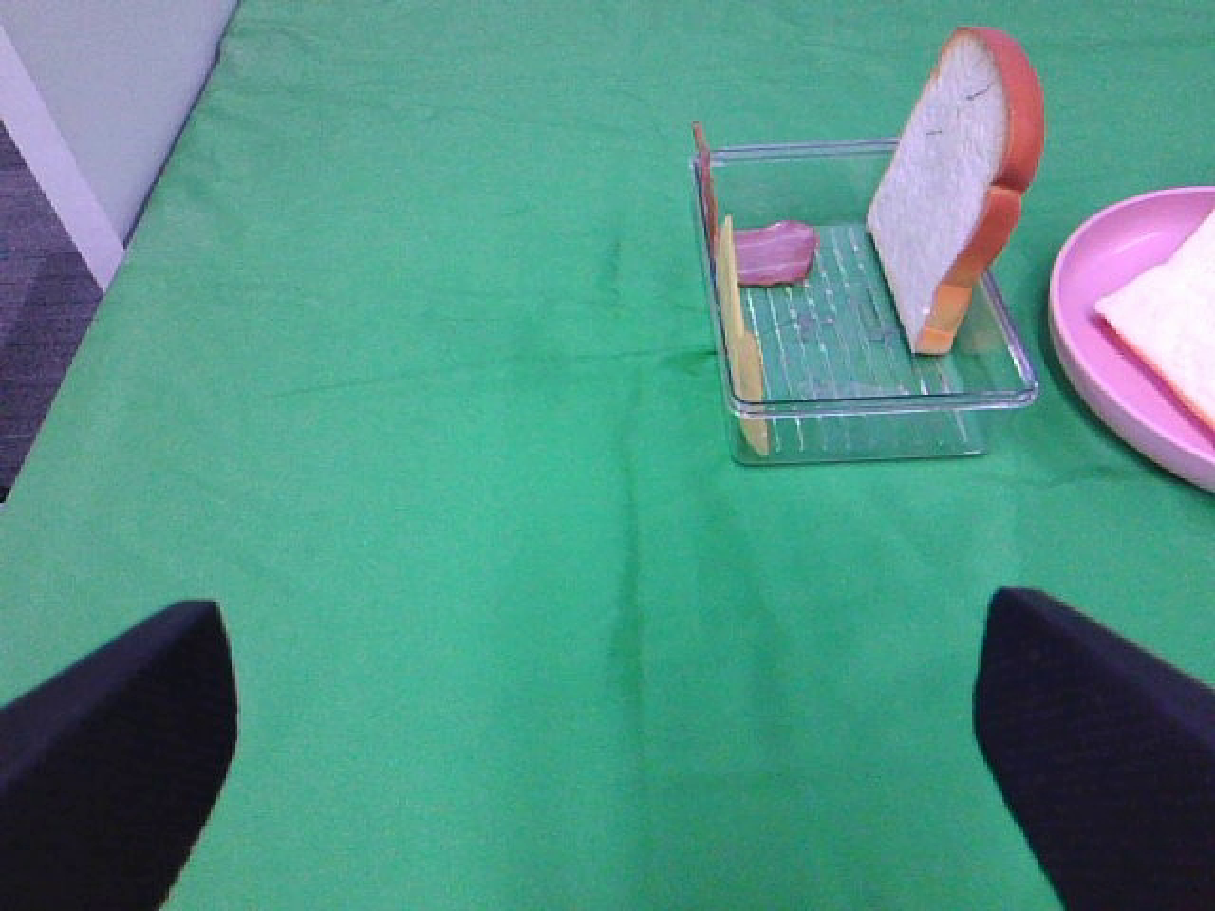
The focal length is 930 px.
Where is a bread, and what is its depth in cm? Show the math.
Position in the image: (946, 200)
Edges: (899, 313), (1017, 46)
Span in pixels = sqrt((1017 - 899)**2 + (313 - 46)**2) = 292 px
True span ~ 13.5 cm
Depth = focal length * true span / span in pixels = 930 * 13.5 / 292 = 43.0 cm
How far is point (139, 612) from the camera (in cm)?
39.9
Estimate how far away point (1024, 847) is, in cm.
33.1
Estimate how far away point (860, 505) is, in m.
0.424
